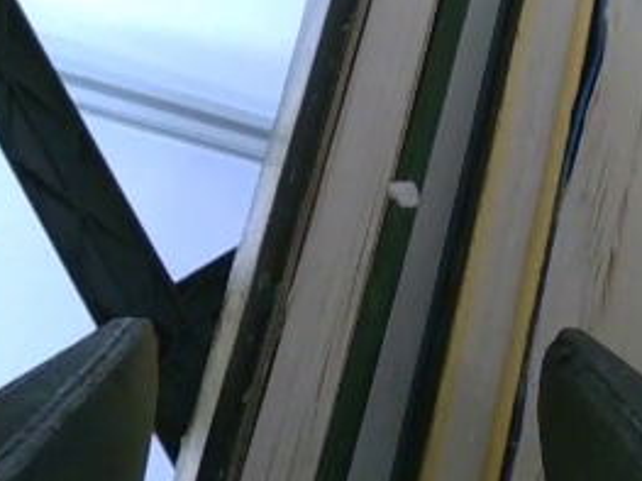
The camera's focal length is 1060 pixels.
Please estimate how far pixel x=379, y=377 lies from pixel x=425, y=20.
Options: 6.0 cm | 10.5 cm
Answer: 6.0 cm
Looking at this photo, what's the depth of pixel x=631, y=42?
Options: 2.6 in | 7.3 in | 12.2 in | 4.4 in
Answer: 7.3 in
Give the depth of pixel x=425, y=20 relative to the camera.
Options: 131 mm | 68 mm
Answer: 131 mm
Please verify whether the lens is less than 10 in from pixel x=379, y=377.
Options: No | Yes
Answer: Yes
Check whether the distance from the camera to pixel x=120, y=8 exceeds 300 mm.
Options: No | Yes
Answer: Yes
